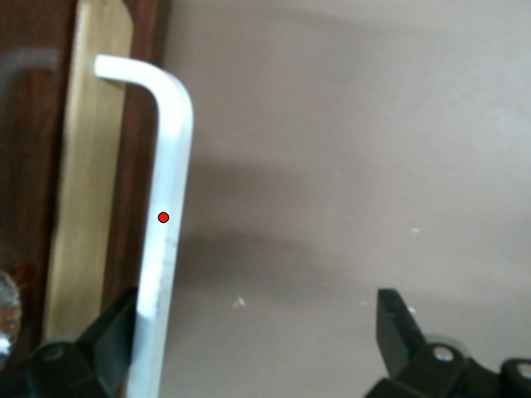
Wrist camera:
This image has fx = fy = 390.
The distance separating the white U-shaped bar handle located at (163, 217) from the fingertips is seven centimetres.
